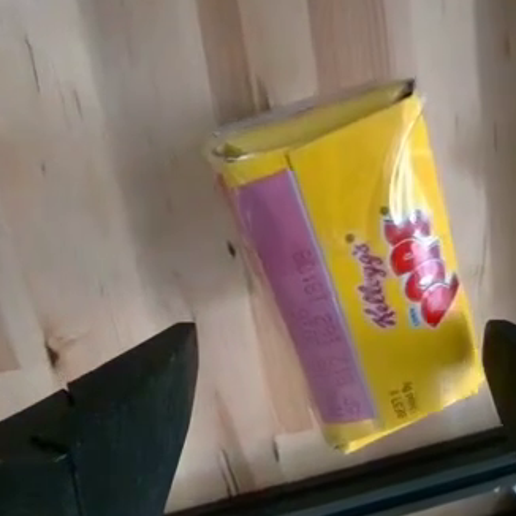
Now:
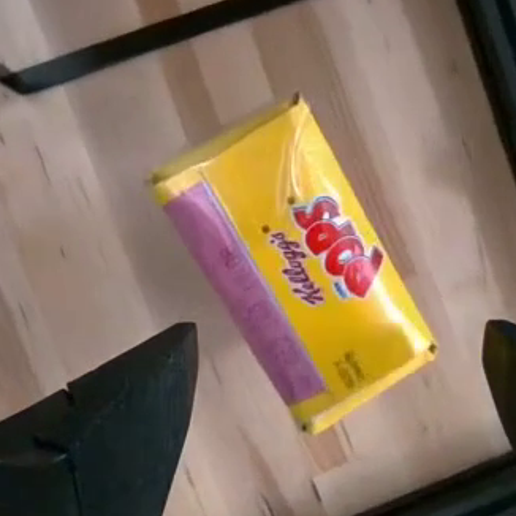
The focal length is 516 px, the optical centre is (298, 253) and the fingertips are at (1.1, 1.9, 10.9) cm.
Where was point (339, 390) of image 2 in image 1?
[389, 419]
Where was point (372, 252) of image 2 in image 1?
[452, 279]
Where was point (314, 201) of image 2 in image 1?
[407, 215]
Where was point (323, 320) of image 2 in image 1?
[389, 346]
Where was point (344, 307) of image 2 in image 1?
[413, 336]
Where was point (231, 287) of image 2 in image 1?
[297, 294]
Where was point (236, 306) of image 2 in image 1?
[296, 314]
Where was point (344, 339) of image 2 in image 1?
[406, 369]
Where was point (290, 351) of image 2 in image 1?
[346, 372]
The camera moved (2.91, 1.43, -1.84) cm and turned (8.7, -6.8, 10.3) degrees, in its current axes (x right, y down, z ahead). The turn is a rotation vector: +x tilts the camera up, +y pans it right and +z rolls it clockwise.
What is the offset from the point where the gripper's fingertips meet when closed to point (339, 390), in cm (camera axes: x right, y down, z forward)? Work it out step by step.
In image 1: (389, 419)
Lens distortion: small
With the camera's turn undone = (389, 419) rotated by (-8.7, 6.8, -10.3) degrees = (500, 490)
Shift in x = 500 − 339 = 161 px
Pixels from centre = 500 − 298 = 202 px
Depth = (focal length × move right − pixels from centre × move ahead) / shift = (516 × 2.91 − 202 × (-1.84)) / 161 = (1501.56 − (-371.68)) / 161 = 1873.24 / 161 = 11.6 cm
Right of the camera = (x − centre x) × depth / focal length = (339 − 298) × 11.6 / 516 = 0.9 cm
Down from the camera = (y − centre y) × depth / focal length = (390 − 253) × 11.6 / 516 = 3.1 cm
From the fingertips = (right, down, depth) − fingertips = (0.9, 3.1, 11.6) − (1.1, 1.9, 10.9) = (-0.2, 1.2, 0.7) cm
Between the fingers? maybe
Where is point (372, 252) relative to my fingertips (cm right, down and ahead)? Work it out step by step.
In image 1: (452, 279)
Lens distortion: small
With the camera's turn undone = (452, 279) rotated by (-8.7, 6.8, -10.3) degrees = (534, 326)
Shift in x = 534 − 372 = 162 px
Pixels from centre = 534 − 298 = 236 px
Depth = (focal length × move right − pixels from centre × move ahead) / shift = (516 × 2.91 − 236 × (-1.84)) / 162 = (1501.56 − (-434.24)) / 162 = 1935.8 / 162 = 11.9 cm
Right of the camera = (x − centre x) × depth / focal length = (372 − 298) × 11.9 / 516 = 1.7 cm
Down from the camera = (y − centre y) × depth / focal length = (252 − 253) × 11.9 / 516 = 0.0 cm
From the fingertips = (right, down, depth) − fingertips = (1.7, 0.0, 11.9) − (1.1, 1.9, 10.9) = (0.6, -1.9, 1.0) cm
Between the fingers? no
